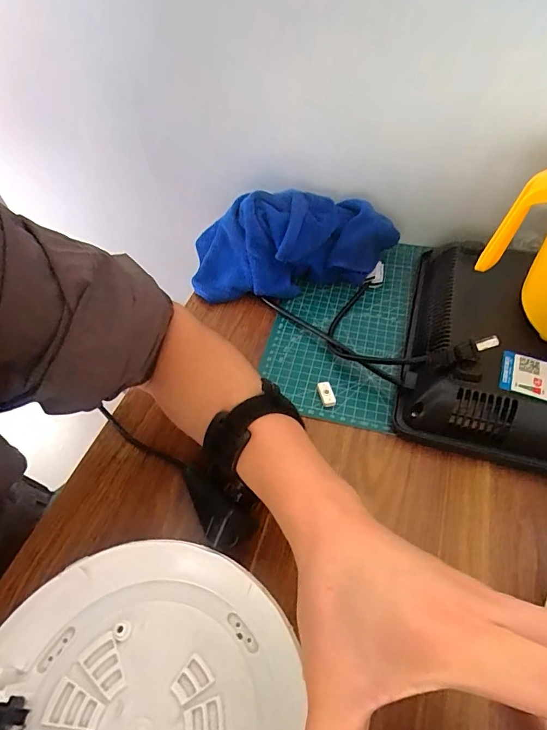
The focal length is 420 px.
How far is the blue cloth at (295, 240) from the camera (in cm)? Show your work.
Edges: (195, 250), (399, 238)
True size ≈ 23.8 cm
Size in the image = √((399 - 195)² + (250 - 238)²) = 204 px
Distance from the camera = focal length · true size / size in the image = 420 · 23.8 / 204 = 49.0 cm
